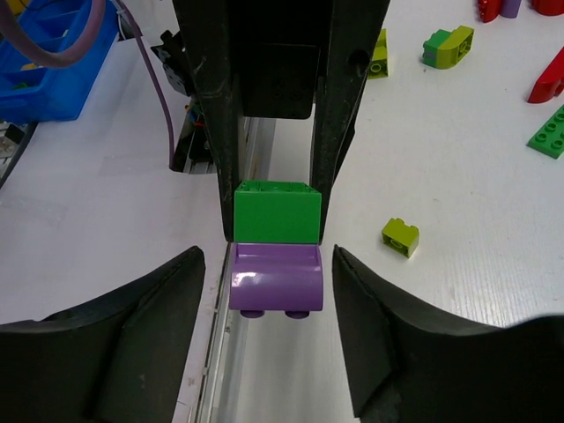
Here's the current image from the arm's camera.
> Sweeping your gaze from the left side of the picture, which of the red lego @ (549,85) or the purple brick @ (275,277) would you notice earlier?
the purple brick
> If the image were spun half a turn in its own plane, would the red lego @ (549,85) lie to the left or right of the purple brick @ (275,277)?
left
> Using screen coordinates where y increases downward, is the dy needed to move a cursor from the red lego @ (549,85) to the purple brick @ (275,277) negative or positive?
positive
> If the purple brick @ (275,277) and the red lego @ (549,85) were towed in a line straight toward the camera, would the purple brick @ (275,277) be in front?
yes
